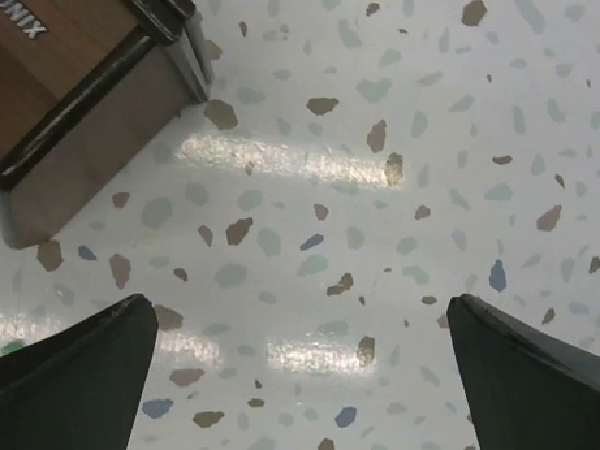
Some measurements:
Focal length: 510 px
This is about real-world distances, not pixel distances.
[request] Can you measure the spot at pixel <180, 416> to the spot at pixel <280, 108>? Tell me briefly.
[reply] Close to 7.9 inches.
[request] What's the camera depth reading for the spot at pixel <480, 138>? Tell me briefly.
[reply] 13.2 inches, roughly.
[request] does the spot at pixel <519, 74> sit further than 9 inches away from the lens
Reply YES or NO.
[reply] YES.
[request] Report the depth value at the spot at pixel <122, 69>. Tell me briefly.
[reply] 6.8 inches, roughly.
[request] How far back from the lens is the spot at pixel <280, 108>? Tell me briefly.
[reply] 12.4 inches, roughly.
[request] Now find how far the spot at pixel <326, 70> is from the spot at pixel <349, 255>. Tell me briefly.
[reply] About 4.5 inches apart.
